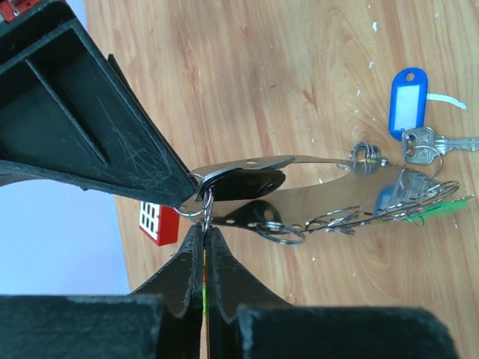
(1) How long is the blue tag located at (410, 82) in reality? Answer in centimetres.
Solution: It's about 4.0cm long.
